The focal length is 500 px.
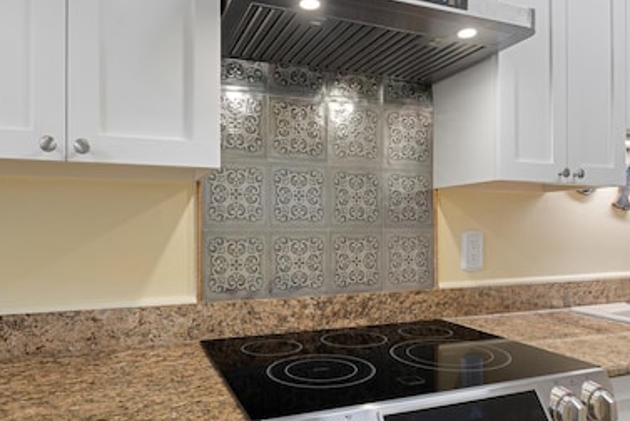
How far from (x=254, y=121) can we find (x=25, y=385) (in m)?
0.89

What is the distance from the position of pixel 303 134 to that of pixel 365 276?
19.8 inches

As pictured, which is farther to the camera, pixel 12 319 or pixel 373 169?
pixel 373 169

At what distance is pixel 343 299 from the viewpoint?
159cm

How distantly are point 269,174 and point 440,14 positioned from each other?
66cm

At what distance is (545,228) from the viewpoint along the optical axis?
192cm

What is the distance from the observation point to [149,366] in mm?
1194

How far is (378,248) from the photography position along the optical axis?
5.45 ft

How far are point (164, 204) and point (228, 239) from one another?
0.21 metres

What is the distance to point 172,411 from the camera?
92 cm

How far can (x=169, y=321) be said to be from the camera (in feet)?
4.61

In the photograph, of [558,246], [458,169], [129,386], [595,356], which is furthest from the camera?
[558,246]

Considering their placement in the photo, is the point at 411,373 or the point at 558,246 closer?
the point at 411,373

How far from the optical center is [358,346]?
138cm

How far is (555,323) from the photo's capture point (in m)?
1.66

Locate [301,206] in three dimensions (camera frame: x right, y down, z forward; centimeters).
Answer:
(-4, -1, 158)

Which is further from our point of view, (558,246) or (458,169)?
(558,246)

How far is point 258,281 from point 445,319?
67 centimetres

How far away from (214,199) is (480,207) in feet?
3.16

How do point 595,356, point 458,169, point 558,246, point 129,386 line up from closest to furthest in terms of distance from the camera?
point 129,386
point 595,356
point 458,169
point 558,246

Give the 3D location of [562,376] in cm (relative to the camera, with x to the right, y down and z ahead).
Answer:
(55, 37, 109)

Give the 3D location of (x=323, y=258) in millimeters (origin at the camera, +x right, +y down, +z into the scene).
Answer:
(28, 152, 1593)

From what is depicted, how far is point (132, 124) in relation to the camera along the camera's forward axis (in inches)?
43.4
